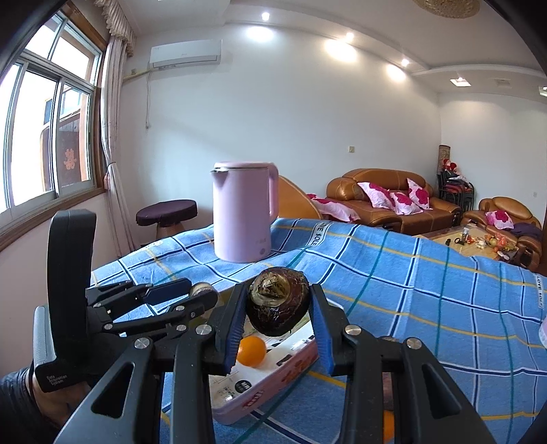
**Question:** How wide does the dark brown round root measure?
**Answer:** 3.2 centimeters

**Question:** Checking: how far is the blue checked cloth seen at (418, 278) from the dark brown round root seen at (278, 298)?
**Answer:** 36.3 centimeters

